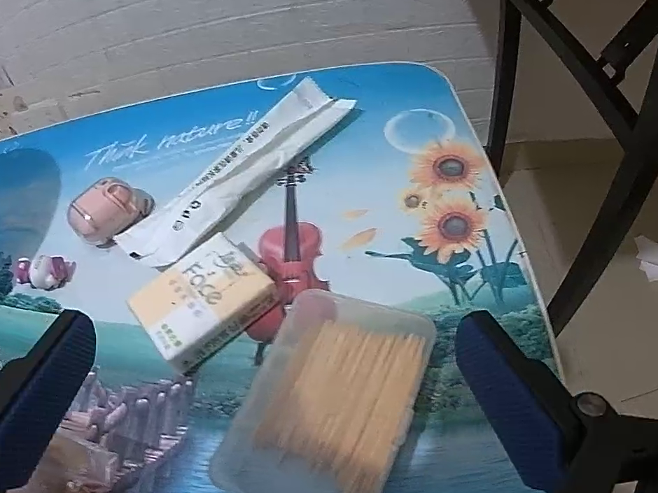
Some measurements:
Edge to edge, how wide is the yellow tissue pack? Report lengths in inches.
Answer:
2.5 inches
How far away from the viewer does the picture-printed table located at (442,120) sit? Report lengths in inches.
Answer:
11.2 inches
the depth at the yellow tissue pack? Report lengths in inches.
Answer:
7.6 inches
